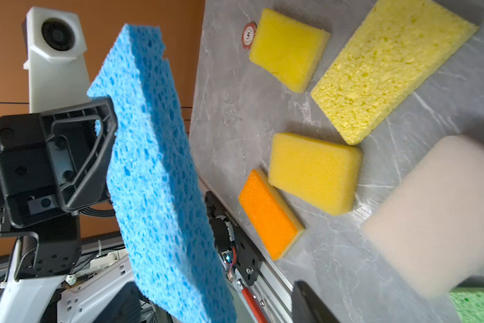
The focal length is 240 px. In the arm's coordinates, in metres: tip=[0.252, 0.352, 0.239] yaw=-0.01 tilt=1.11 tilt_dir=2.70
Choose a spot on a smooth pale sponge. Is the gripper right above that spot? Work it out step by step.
Smooth pale sponge: pixel (470, 204)
Going straight down, the gripper lands at: (433, 212)
Error right in the picture ≈ 0.020 m
Error up in the picture ≈ 0.011 m
Picture right, in the arm's axes = (cos(yaw), sin(yaw)) = (cos(-0.01), sin(-0.01)) = (1.000, -0.010)
Picture up, in the arm's axes = (-sin(yaw), cos(yaw)) = (0.010, 1.000)
Move = error right × picture right + error up × picture up = 0.020 × (1.000, -0.010) + 0.011 × (0.010, 1.000) = (0.020, 0.011) m
Target = tip + move = (0.252, 0.352) + (0.020, 0.011) = (0.272, 0.363) m
Distance to move = √(0.020² + 0.011²) = 0.023 m
Lined up (within 0.02 m)? 0.023 ≥ 0.02, so no
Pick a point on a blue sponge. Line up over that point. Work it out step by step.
Blue sponge: pixel (151, 175)
Going straight down, the gripper lands at: (433, 212)
Error right in the picture ≈ -0.031 m
Error up in the picture ≈ 0.040 m
Picture right, in the arm's axes = (cos(yaw), sin(yaw)) = (cos(-0.01), sin(-0.01)) = (1.000, -0.010)
Picture up, in the arm's axes = (-sin(yaw), cos(yaw)) = (0.010, 1.000)
Move = error right × picture right + error up × picture up = -0.031 × (1.000, -0.010) + 0.040 × (0.010, 1.000) = (-0.031, 0.040) m
Target = tip + move = (0.252, 0.352) + (-0.031, 0.040) = (0.221, 0.392) m
Distance to move = √((-0.031)² + 0.040²) = 0.051 m
Lined up already (within 0.02 m)? 0.051 ≥ 0.02, so no
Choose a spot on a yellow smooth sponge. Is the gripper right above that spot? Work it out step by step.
Yellow smooth sponge: pixel (313, 169)
Going straight down, the gripper lands at: (433, 212)
Error right in the picture ≈ -0.111 m
Error up in the picture ≈ 0.019 m
Picture right, in the arm's axes = (cos(yaw), sin(yaw)) = (cos(-0.01), sin(-0.01)) = (1.000, -0.010)
Picture up, in the arm's axes = (-sin(yaw), cos(yaw)) = (0.010, 1.000)
Move = error right × picture right + error up × picture up = -0.111 × (1.000, -0.010) + 0.019 × (0.010, 1.000) = (-0.111, 0.020) m
Target = tip + move = (0.252, 0.352) + (-0.111, 0.020) = (0.141, 0.372) m
Distance to move = √((-0.111)² + 0.020²) = 0.113 m
Lined up (within 0.02 m)? 0.113 ≥ 0.02, so no
